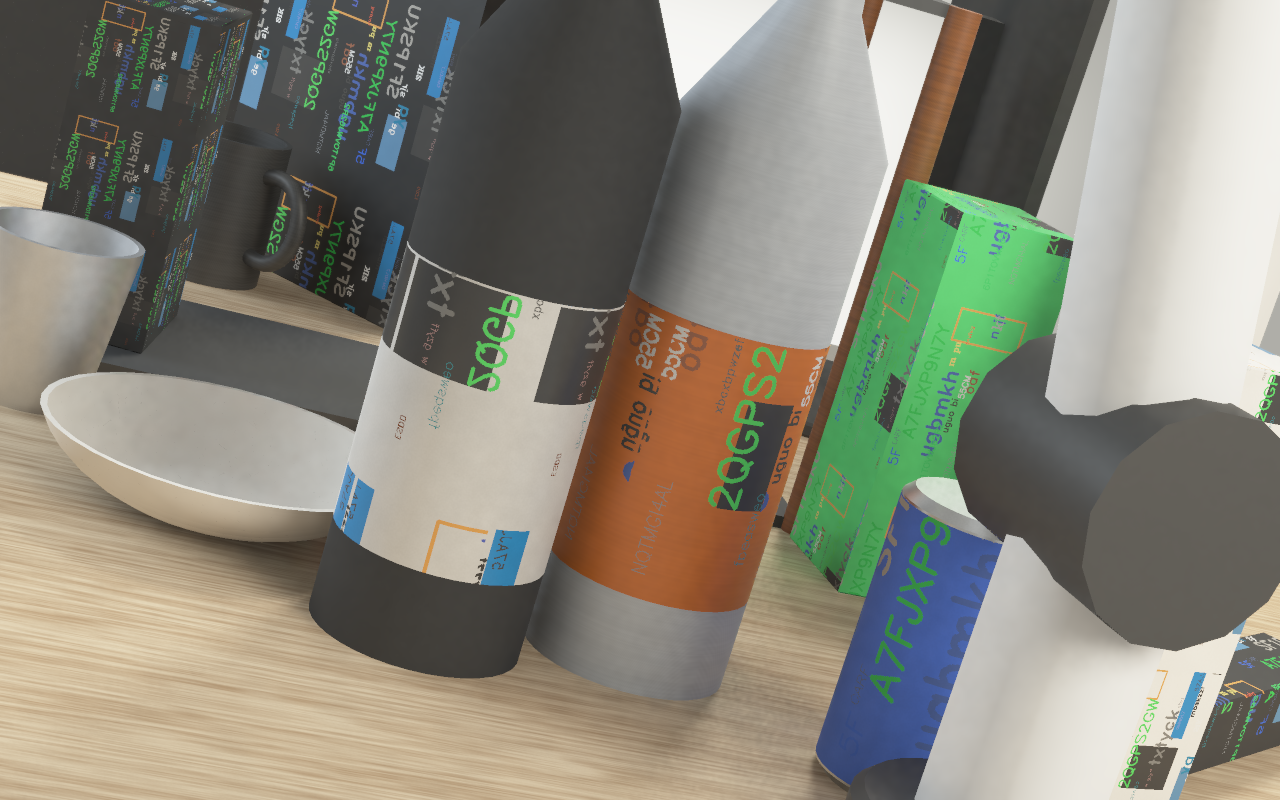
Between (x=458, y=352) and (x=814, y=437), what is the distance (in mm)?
395

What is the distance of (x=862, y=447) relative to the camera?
3.795 feet

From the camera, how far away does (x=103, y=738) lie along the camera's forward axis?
75.3 centimetres

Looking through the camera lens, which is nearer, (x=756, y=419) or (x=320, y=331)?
(x=756, y=419)

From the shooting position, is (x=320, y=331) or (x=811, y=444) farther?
(x=320, y=331)

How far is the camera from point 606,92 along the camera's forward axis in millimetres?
837

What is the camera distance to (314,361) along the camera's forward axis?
4.123 ft

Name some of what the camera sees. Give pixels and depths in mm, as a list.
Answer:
- box (147,138): 1144 mm

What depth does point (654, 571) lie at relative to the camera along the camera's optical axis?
919 mm

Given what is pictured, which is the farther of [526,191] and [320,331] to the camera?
[320,331]

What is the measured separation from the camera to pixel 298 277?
56.93 inches

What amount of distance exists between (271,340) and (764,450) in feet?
1.45

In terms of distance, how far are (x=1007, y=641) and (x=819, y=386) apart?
0.79m

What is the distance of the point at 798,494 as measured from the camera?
4.014 ft

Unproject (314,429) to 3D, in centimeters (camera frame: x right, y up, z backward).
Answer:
(-15.2, -1.4, -106.3)

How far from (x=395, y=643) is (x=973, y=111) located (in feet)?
2.40

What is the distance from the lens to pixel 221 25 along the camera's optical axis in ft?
3.72

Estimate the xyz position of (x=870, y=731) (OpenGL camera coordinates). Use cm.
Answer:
(8.9, -12.9, -88.6)
